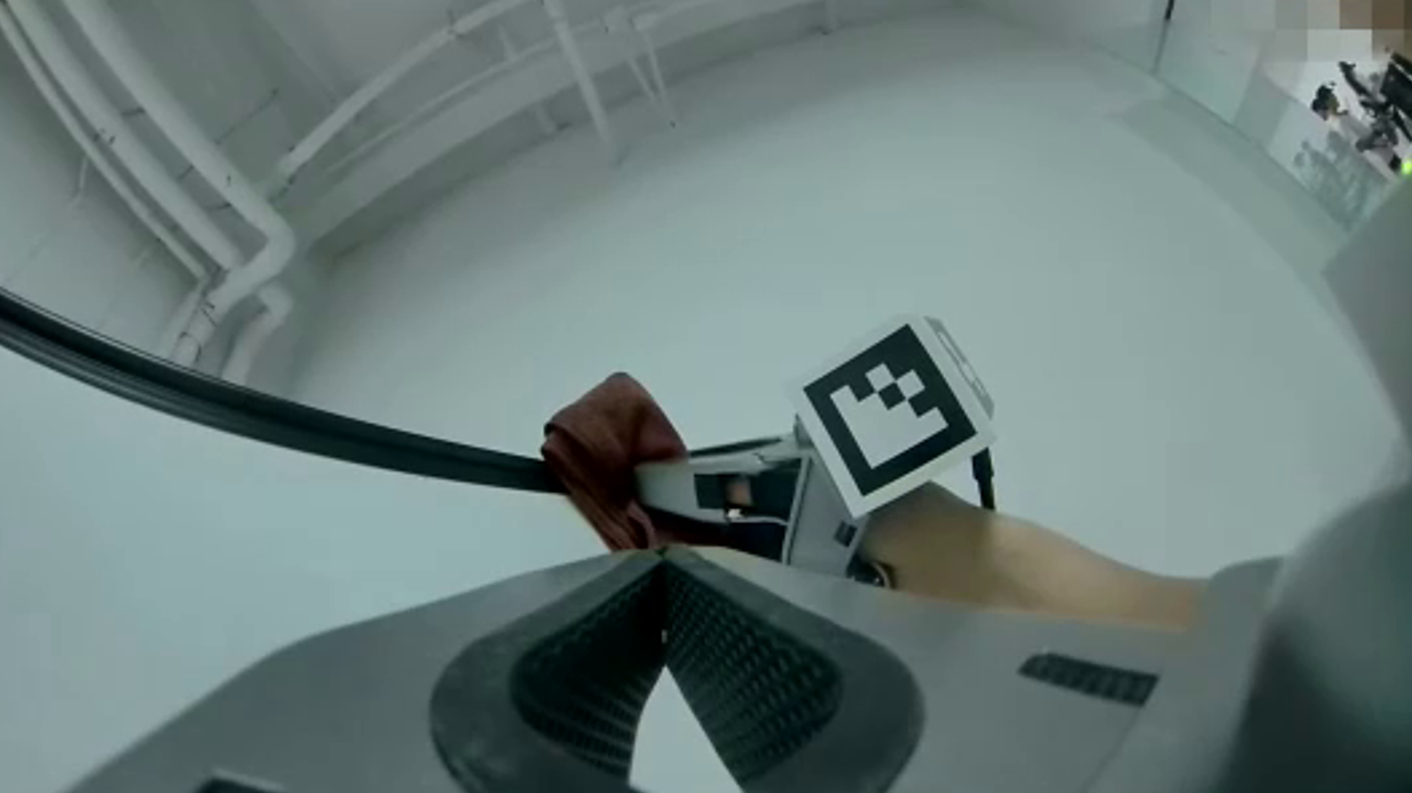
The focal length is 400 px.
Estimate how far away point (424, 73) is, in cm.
138.1
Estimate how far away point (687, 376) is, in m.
0.812
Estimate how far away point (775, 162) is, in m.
1.095
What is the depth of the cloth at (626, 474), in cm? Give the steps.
True size: about 7.7 cm
Opposite edges: (580, 507), (678, 438)
Size in the image = sqrt((678 - 580)^2 + (507 - 438)^2) = 120 px
Depth = focal length * true size / size in the image = 400 * 7.7 / 120 = 25.7 cm
